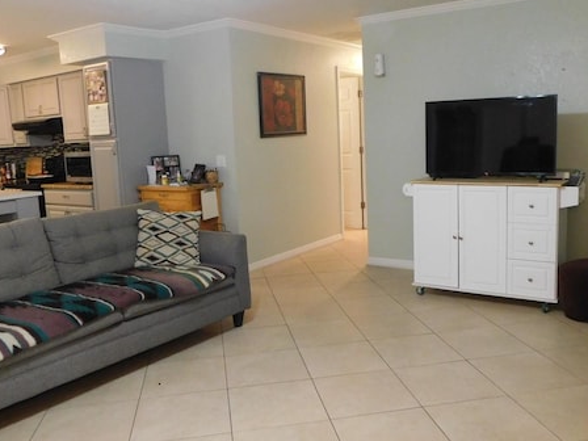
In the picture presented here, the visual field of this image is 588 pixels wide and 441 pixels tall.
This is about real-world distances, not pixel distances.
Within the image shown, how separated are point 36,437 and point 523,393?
237cm

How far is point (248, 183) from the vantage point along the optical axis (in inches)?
203

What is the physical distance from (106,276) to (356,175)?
165 inches

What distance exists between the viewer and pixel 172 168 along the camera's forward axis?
17.3 feet

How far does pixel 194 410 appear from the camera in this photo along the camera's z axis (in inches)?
107

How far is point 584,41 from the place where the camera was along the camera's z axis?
3961 millimetres

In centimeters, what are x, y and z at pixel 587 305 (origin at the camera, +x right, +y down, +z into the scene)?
(197, 57, 355)

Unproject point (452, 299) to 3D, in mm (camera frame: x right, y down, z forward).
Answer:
(1241, 621, 4174)

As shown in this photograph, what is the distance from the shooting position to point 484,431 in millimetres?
2389

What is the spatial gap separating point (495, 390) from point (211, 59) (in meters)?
3.76

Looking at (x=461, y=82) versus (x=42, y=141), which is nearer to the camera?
(x=461, y=82)

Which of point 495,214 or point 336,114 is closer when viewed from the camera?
point 495,214

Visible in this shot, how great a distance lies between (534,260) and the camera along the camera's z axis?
3762 mm

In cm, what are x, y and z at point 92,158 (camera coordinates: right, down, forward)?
(-201, -62, 537)

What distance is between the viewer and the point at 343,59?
627cm

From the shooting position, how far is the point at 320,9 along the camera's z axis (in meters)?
4.48

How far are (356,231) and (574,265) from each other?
349 centimetres

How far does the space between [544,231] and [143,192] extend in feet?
11.7

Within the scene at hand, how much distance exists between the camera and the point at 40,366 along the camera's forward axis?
2.68 metres

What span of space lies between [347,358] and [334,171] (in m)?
3.34

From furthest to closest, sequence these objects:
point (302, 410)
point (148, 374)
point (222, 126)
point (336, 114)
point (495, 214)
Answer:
point (336, 114), point (222, 126), point (495, 214), point (148, 374), point (302, 410)

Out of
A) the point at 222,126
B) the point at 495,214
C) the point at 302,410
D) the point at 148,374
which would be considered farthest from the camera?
the point at 222,126

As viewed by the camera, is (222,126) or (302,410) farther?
(222,126)
